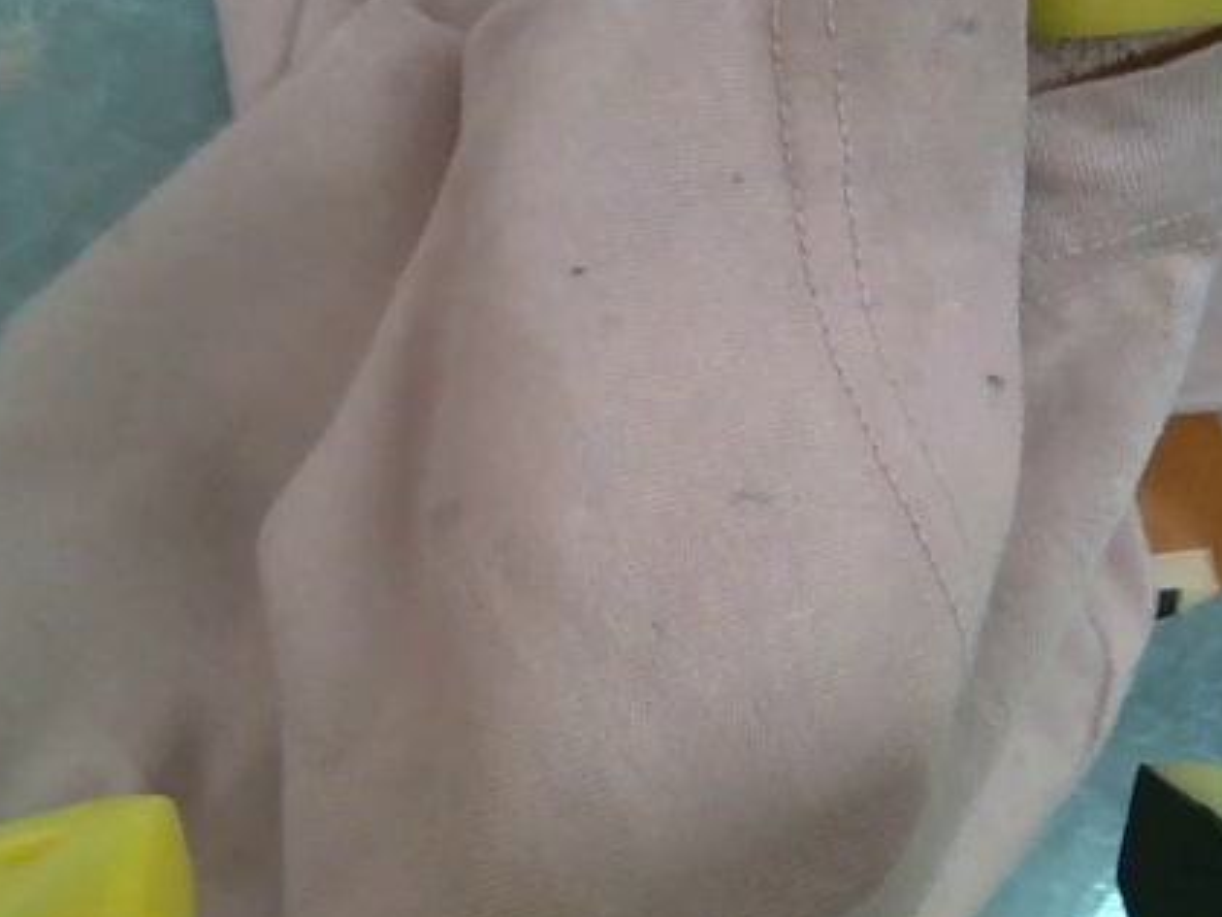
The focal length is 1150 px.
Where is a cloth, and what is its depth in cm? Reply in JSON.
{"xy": [565, 487], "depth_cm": 10.5}
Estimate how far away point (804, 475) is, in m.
0.11
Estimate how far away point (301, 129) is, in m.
0.15
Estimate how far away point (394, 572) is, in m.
0.12
